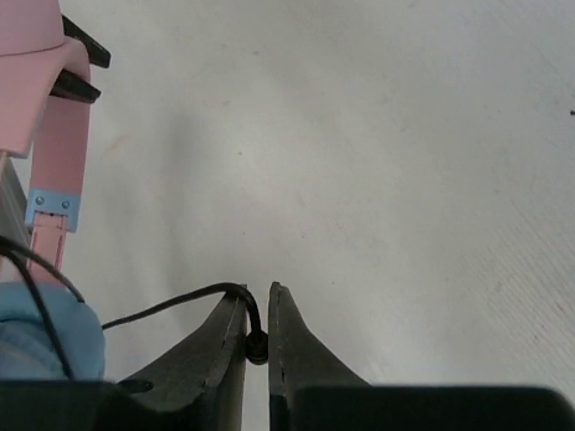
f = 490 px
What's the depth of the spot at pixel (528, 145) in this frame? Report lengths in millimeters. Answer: 293 millimeters.
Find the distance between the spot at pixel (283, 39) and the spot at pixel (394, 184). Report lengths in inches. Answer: 5.7 inches.
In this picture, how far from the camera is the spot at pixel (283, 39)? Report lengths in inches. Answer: 14.7 inches.
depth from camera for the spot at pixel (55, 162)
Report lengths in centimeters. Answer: 27.3 centimeters.
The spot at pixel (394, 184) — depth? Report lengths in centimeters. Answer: 31.9 centimeters.
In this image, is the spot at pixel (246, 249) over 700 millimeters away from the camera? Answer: No.
